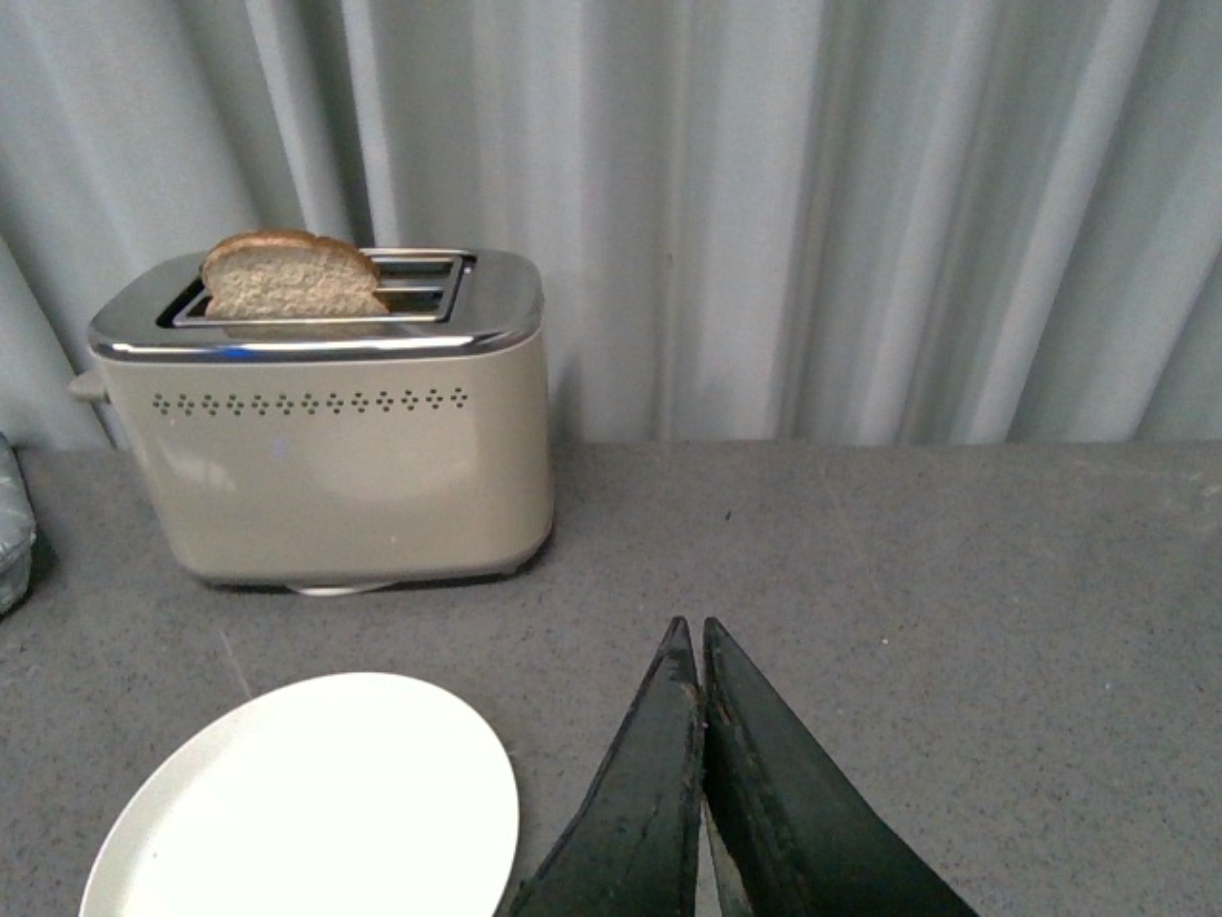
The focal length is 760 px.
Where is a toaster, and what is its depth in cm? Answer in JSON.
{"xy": [335, 449], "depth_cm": 43.3}
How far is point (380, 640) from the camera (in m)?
0.470
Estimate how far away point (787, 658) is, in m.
0.458
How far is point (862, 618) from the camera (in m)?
0.486
